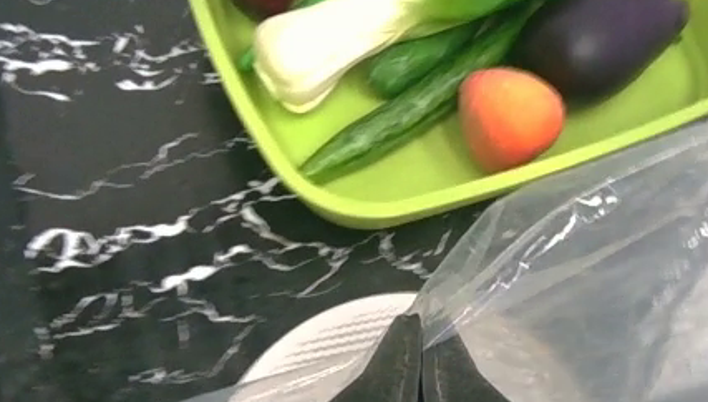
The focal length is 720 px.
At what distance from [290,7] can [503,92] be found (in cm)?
15.8

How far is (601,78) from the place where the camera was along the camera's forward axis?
1.464 ft

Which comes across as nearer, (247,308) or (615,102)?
(247,308)

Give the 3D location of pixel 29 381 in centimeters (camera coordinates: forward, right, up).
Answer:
(40.7, -17.6, -9.9)

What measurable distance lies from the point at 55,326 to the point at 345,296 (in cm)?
16.4

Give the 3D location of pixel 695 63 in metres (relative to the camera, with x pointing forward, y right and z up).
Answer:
(0.509, 0.252, 0.101)

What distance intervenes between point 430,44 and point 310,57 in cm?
8.5

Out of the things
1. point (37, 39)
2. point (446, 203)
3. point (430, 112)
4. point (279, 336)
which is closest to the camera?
point (446, 203)

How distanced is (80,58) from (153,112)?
0.062 meters

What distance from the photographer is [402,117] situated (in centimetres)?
45.6

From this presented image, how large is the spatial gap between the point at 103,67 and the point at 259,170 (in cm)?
12.6

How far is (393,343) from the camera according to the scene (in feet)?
0.401

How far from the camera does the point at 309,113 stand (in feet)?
1.570

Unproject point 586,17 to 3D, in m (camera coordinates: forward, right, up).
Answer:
(0.449, 0.148, 0.117)

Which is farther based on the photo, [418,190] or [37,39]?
[37,39]

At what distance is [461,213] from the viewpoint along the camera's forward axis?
467 millimetres

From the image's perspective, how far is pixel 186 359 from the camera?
0.416 meters

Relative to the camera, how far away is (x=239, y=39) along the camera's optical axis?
49.5 centimetres

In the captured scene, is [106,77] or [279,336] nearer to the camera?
[279,336]

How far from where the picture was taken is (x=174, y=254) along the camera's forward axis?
44.2cm

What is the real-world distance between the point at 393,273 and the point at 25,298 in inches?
8.33

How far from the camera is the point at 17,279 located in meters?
0.431

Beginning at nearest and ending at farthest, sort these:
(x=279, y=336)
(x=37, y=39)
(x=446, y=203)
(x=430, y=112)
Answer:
(x=446, y=203)
(x=279, y=336)
(x=430, y=112)
(x=37, y=39)
